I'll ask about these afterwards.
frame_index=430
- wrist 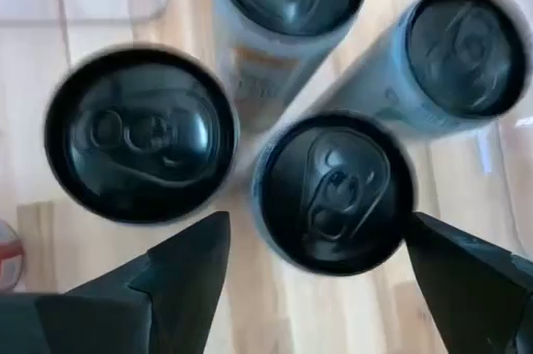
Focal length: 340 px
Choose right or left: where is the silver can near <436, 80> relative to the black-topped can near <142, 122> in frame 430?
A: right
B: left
A
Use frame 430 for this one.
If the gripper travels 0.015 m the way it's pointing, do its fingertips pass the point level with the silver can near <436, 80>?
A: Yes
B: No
B
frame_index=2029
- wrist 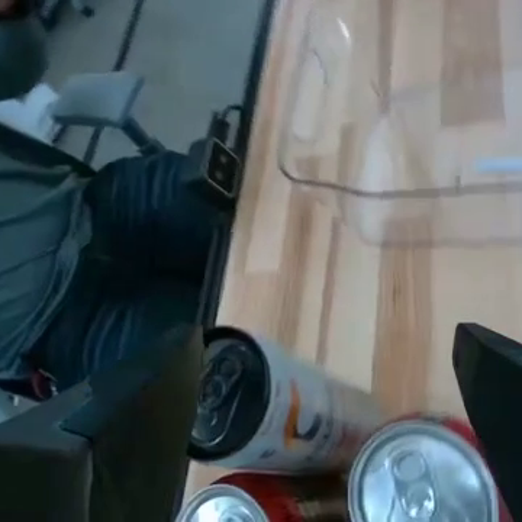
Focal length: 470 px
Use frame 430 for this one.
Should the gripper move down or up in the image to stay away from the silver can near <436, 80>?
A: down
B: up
A
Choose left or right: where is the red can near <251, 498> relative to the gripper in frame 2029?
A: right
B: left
B
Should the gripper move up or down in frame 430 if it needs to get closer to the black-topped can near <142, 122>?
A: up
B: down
A
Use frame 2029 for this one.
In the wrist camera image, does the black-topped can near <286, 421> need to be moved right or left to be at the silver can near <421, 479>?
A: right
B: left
A
